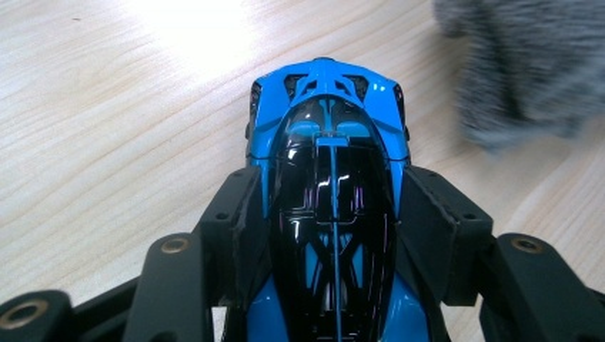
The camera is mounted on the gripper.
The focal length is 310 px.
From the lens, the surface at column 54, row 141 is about 146 mm away.
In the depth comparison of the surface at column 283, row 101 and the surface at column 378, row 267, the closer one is the surface at column 378, row 267.
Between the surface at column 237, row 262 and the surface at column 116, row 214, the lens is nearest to the surface at column 237, row 262.
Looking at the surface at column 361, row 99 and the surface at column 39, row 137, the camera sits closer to the surface at column 361, row 99.
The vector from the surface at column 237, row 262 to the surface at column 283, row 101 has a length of 69 mm.
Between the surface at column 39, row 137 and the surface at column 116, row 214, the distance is 60 mm.
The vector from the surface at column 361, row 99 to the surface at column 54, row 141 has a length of 144 mm.
